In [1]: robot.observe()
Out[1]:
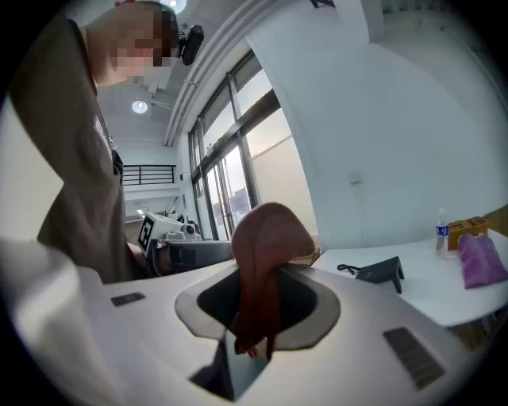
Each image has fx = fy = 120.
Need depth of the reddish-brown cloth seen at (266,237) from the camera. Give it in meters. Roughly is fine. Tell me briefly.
Roughly 0.1 m from the viewpoint.
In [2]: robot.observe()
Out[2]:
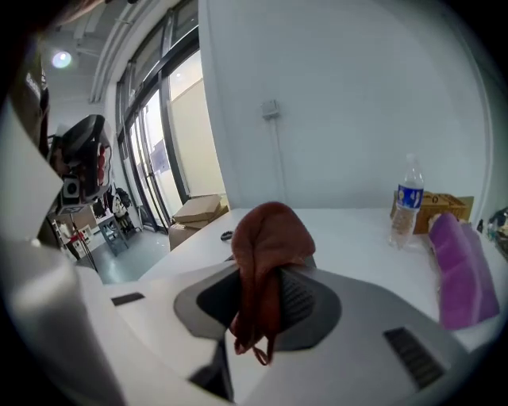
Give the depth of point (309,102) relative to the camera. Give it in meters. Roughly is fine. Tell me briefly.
Looks like 0.4 m.
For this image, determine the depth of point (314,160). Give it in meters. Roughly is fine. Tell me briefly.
Point (314,160) sits about 0.5 m away.
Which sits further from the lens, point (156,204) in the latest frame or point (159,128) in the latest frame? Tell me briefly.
Point (156,204) in the latest frame is deeper.
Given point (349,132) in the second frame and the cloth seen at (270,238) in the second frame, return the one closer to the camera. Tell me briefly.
The cloth seen at (270,238) in the second frame is closer to the camera.
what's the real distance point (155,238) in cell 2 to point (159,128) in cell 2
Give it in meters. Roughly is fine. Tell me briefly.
I'd say 2.1 m.
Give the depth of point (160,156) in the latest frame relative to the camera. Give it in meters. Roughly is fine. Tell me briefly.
It's about 1.4 m away.
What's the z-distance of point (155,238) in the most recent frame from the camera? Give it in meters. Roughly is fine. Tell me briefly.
Around 2.0 m.
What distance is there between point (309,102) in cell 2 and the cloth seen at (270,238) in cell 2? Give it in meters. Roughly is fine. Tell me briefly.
I get 0.6 m.
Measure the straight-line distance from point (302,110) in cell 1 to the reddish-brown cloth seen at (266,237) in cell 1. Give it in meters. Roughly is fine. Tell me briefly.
Just about 1.2 m.
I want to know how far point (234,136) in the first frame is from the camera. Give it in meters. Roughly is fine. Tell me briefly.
It's about 2.0 m away.
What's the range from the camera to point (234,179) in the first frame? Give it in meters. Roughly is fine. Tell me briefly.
I'd say 2.2 m.
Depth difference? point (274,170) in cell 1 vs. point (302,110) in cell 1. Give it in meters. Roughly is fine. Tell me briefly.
Depth difference is 0.7 m.
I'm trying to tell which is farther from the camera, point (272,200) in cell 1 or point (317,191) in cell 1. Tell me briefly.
Point (272,200) in cell 1, it's more distant.
